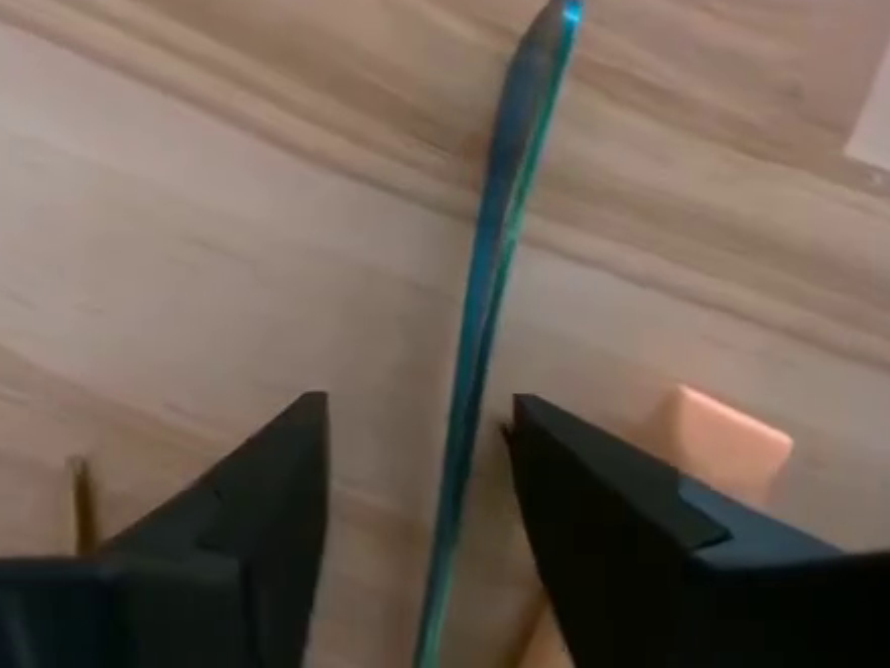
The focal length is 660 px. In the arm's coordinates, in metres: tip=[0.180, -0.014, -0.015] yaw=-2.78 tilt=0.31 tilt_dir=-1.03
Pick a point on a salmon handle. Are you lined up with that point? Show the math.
Salmon handle: at (729, 436)
Where the gripper would land: (430, 411)
Error right in the picture ~ 0.049 m
Error up in the picture ~ -0.004 m
Picture right, in the arm's axes = (cos(yaw), sin(yaw)) = (cos(-2.78), sin(-2.78)) = (-0.935, -0.354)
Picture up, in the arm's axes = (-sin(yaw), cos(yaw)) = (0.354, -0.935)
Move = error right * picture right + error up * picture up = 0.049 * (-0.935, -0.354) + (-0.004) * (0.354, -0.935) = (-0.047, -0.014) m
New position = tip + move = (0.180, -0.014) + (-0.047, -0.014) = (0.133, -0.028) m
Length of the move = sqrt((-0.047)**2 + (-0.014)**2) = 0.049 m
Lined up (within 0.02 m)? 0.049 >= 0.02, so no
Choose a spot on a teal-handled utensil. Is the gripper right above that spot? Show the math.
Teal-handled utensil: at (493, 263)
Where the gripper would land: (430, 411)
Error right in the picture ~ 0.010 m
Error up in the picture ~ 0.025 m
Picture right, in the arm's axes = (cos(yaw), sin(yaw)) = (cos(-2.78), sin(-2.78)) = (-0.935, -0.354)
Picture up, in the arm's axes = (-sin(yaw), cos(yaw)) = (0.354, -0.935)
Move = error right * picture right + error up * picture up = 0.010 * (-0.935, -0.354) + 0.025 * (0.354, -0.935) = (-0.001, -0.027) m
New position = tip + move = (0.180, -0.014) + (-0.001, -0.027) = (0.179, -0.041) m
Length of the move = sqrt((-0.001)**2 + (-0.027)**2) = 0.027 m
Lined up (within 0.02 m)? 0.027 >= 0.02, so no
